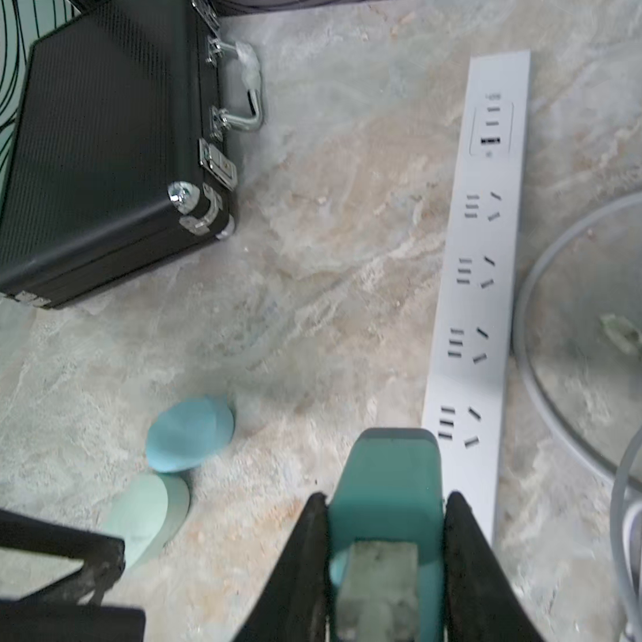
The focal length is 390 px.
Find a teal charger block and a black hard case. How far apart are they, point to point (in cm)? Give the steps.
Teal charger block: at (387, 499), depth ~ 8.0 cm
Black hard case: at (122, 88), depth ~ 35.1 cm
Difference across the image ~ 31.6 cm
Depth difference = 35.1 - 8.0 = 27.1 cm
Straight-line distance = sqrt(difference across the image**2 + depth difference**2) = sqrt(31.6**2 + 27.1**2) = 41.6 cm
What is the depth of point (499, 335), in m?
0.22
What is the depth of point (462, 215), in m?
0.25
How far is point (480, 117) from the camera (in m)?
0.27
